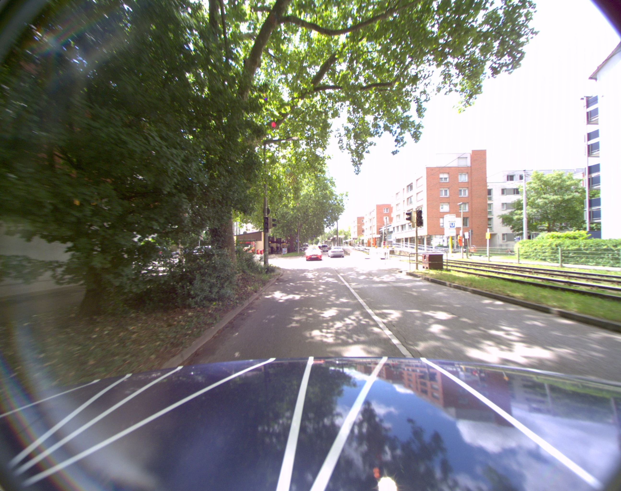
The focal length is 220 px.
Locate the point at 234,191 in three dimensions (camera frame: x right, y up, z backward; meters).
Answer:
(-1.62, 1.19, -4.59)

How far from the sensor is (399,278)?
9770 mm

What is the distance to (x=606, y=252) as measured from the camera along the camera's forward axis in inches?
466

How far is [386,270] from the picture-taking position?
42.3 ft

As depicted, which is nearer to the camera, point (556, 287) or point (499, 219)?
point (556, 287)

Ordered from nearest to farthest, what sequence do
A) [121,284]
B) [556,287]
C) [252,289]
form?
[121,284] → [252,289] → [556,287]

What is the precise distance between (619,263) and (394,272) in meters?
9.68

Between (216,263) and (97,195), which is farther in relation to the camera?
(216,263)

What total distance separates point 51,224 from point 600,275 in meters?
18.0

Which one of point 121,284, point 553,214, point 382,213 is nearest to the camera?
point 121,284

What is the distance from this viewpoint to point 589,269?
1099 centimetres

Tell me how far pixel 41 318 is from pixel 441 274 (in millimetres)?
13444

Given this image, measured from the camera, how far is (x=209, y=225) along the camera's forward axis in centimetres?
490

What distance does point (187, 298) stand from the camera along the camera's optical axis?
4.97 metres

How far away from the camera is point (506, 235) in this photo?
4142 centimetres

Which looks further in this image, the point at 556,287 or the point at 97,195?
the point at 556,287

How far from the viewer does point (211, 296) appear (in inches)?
212

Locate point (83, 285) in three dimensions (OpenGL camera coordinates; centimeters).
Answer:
(-369, -61, -352)

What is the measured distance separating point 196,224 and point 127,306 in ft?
9.21

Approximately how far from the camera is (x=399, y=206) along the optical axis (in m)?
54.6

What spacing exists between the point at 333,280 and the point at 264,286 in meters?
3.48

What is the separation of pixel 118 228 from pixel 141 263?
2.25ft

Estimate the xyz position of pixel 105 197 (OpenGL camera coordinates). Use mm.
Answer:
(-3238, 790, -3416)
